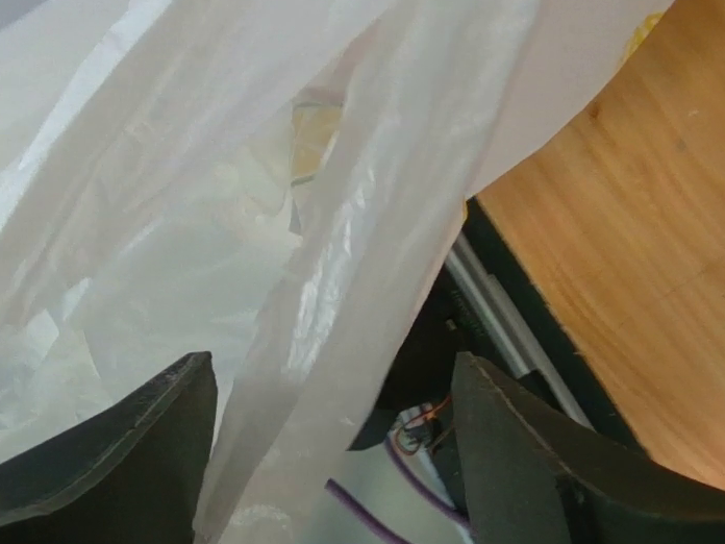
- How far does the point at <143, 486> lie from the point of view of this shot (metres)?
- 0.090 m
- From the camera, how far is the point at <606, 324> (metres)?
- 0.337 m
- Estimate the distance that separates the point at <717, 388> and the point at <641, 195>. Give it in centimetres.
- 9.1 cm
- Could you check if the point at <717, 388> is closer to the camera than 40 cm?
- yes
